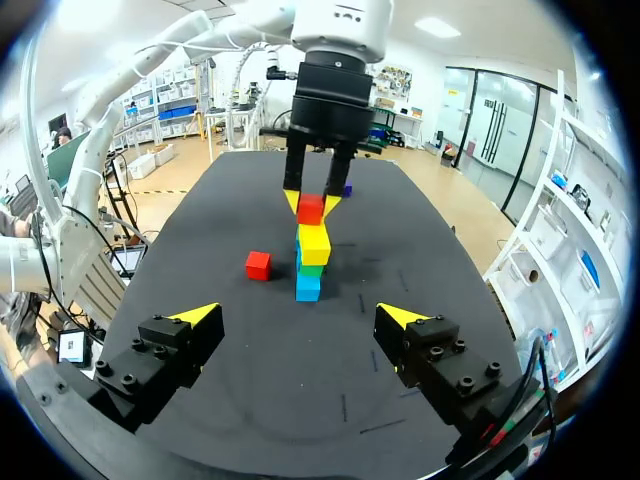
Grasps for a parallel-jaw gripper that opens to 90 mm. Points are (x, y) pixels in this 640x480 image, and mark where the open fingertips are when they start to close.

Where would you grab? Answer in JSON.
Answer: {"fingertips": [[291, 256], [332, 255]]}

